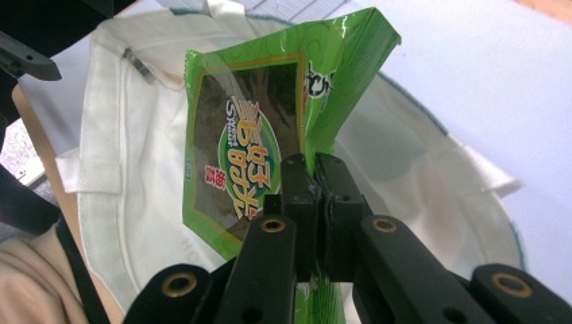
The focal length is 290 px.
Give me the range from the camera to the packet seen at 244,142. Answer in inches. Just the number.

6.1

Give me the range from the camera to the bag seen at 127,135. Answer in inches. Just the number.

9.4

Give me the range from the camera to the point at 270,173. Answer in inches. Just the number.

5.2

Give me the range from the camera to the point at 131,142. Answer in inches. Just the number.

9.5

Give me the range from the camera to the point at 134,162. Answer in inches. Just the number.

9.6

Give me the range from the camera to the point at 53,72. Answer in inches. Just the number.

7.2

